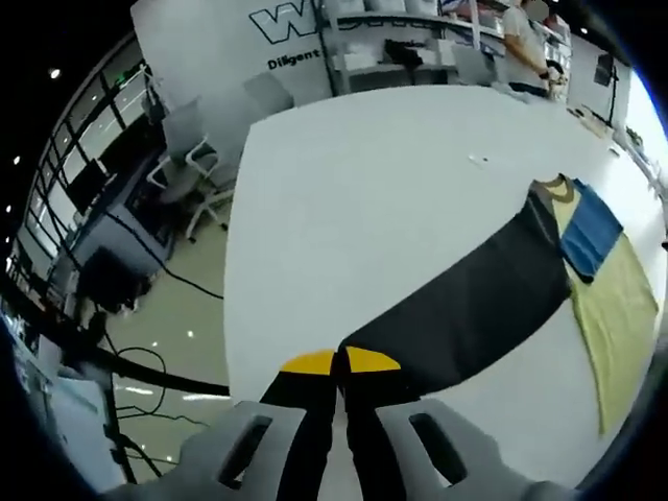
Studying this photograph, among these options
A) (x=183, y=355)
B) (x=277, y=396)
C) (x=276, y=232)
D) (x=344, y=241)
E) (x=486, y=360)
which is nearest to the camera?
(x=277, y=396)

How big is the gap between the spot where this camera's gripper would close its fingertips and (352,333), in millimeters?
89

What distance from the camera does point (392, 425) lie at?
49 mm

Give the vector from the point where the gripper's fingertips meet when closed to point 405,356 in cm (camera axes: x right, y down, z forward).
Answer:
(6.0, 4.1, 4.6)

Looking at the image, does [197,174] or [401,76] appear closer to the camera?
[197,174]

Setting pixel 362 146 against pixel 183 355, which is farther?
pixel 183 355

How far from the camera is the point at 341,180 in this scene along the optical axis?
35.4 cm

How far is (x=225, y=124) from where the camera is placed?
1718mm

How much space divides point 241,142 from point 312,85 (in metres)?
0.954

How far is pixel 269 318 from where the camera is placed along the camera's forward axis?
23.4 cm

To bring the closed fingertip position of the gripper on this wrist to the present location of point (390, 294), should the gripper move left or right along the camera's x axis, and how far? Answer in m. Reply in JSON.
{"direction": "right", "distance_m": 0.057}

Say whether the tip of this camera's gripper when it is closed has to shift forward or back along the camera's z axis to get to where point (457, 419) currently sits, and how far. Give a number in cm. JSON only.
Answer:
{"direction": "back", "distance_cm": 7.8}

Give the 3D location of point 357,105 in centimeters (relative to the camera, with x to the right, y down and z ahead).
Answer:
(5.8, -45.2, 58.7)

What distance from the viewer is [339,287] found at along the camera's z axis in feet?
0.793

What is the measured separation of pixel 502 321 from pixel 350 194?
0.876 ft

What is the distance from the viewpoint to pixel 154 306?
4.117ft

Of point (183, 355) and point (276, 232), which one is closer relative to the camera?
point (276, 232)

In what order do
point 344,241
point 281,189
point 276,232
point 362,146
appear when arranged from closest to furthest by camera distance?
point 344,241
point 276,232
point 281,189
point 362,146

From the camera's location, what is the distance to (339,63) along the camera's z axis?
1.311 meters

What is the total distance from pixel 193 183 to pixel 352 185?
1.350 m

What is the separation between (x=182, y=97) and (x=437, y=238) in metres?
2.298

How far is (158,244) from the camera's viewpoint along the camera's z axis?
51.66 inches

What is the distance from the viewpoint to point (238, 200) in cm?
38.4

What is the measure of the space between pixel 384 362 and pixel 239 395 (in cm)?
19.0

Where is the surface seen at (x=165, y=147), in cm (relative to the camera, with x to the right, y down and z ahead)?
(-149.1, -88.3, 131.0)

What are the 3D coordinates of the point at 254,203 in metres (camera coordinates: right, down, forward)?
(-0.150, -0.084, 0.367)

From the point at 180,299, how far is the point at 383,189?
5.191ft
